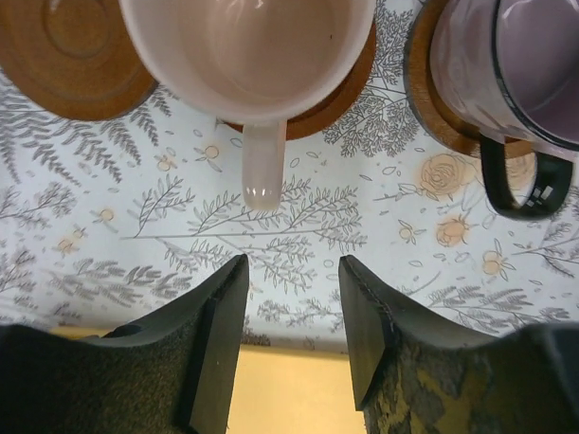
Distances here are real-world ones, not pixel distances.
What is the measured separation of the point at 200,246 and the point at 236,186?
5.1 centimetres

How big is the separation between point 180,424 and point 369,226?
192 mm

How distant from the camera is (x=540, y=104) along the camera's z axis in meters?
0.198

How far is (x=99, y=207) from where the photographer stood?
0.254m

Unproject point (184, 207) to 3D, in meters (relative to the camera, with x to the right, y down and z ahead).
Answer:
(-0.070, -0.007, 0.250)

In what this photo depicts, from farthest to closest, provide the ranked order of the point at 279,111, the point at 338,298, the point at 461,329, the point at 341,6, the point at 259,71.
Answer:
the point at 338,298 → the point at 259,71 → the point at 341,6 → the point at 279,111 → the point at 461,329

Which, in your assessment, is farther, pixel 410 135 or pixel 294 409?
pixel 294 409

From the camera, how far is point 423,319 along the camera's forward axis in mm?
82

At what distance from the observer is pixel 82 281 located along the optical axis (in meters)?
0.273

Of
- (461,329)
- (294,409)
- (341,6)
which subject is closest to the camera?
(461,329)

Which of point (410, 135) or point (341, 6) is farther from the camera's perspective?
point (410, 135)

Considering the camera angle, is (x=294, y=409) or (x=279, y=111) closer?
(x=279, y=111)

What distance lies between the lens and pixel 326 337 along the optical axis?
0.272 meters

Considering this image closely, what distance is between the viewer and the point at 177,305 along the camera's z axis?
0.094 meters

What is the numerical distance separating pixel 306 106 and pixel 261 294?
6.52 inches

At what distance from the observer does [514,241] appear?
240mm

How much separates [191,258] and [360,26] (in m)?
0.189

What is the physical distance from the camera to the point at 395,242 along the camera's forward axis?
246 millimetres

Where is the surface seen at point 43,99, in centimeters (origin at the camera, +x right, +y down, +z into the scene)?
(-14.9, -7.1, 22.5)

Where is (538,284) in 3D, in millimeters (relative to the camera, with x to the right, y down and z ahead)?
(170, 46, 248)

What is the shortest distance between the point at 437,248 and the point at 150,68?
0.659 feet

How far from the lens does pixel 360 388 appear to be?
0.102m
